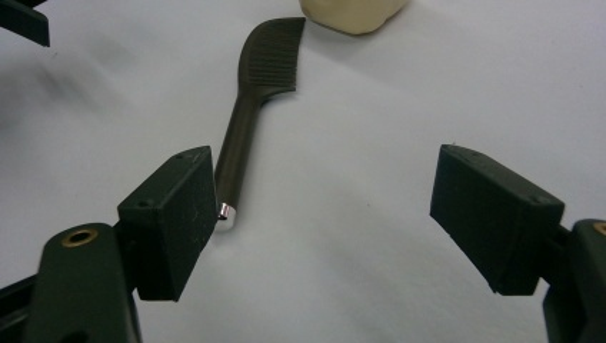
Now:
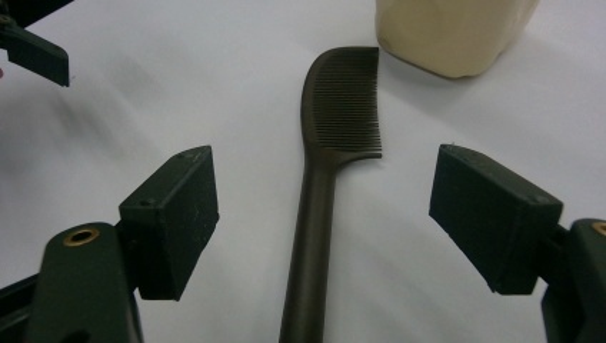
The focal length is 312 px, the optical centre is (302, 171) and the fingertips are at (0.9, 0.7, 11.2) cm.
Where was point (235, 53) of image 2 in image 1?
[192, 28]
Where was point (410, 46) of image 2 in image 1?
[324, 11]
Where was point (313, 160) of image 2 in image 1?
[243, 93]
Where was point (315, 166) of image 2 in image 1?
[243, 97]
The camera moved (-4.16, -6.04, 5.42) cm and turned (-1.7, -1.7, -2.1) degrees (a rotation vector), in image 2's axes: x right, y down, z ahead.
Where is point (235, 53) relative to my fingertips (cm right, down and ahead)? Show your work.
Same point in image 1: (192, 28)
Lens distortion: small
With the camera's turn undone = (192, 28) rotated by (1.7, 1.7, 2.1) degrees = (206, 14)
Shift in y = 14 - 53 = -39 px
Pixels from centre = 14 - 171 = -157 px
Depth = (focal length * move down - pixels from centre * move ahead) / shift = (312 * (-6.04) - (-157) * 5.42) / (-39) = (-1884.48 - (-850.94)) / (-39) = -1033.54 / (-39) = 26.5 cm
Right of the camera = (x - centre x) * depth / focal length = (235 - 302) * 26.5 / 312 = -5.7 cm
Down from the camera = (y - centre y) * depth / focal length = (53 - 171) * 26.5 / 312 = -10.0 cm
Offset = (right, down, depth) - fingertips = (-5.7, -10.0, 26.5) - (0.9, 0.7, 11.2) = (-6.6, -10.7, 15.3) cm
Between the fingers? no
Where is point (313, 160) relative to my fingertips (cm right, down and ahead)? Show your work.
Same point in image 1: (243, 93)
Lens distortion: small
With the camera's turn undone = (243, 93) rotated by (1.7, 1.7, 2.1) degrees = (255, 82)
Shift in y = 82 - 160 = -78 px
Pixels from centre = 82 - 171 = -89 px
Depth = (focal length * move down - pixels from centre * move ahead) / shift = (312 * (-6.04) - (-89) * 5.42) / (-78) = (-1884.48 - (-482.38)) / (-78) = -1402.1 / (-78) = 18.0 cm
Right of the camera = (x - centre x) * depth / focal length = (313 - 302) * 18.0 / 312 = 0.6 cm
Down from the camera = (y - centre y) * depth / focal length = (160 - 171) * 18.0 / 312 = -0.6 cm
Offset = (right, down, depth) - fingertips = (0.6, -0.6, 18.0) - (0.9, 0.7, 11.2) = (-0.3, -1.3, 6.8) cm
Between the fingers? no
